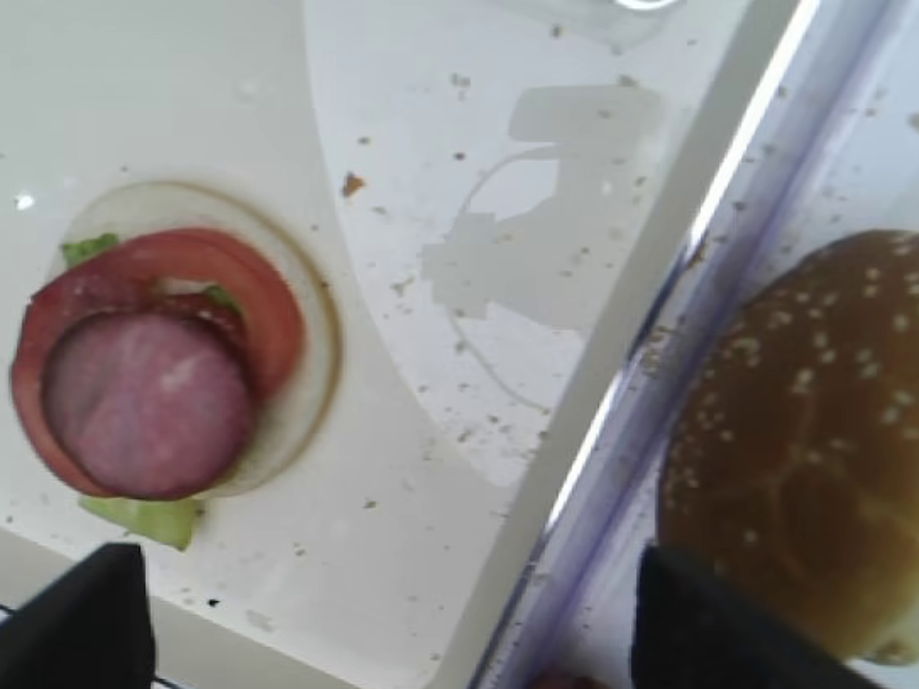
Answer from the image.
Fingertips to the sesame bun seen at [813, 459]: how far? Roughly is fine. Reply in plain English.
The gap between the jaw tips and the sesame bun seen at [813, 459] is about 0.08 m.

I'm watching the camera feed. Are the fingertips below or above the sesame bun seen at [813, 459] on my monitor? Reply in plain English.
In the image, the fingertips are below the sesame bun seen at [813, 459].

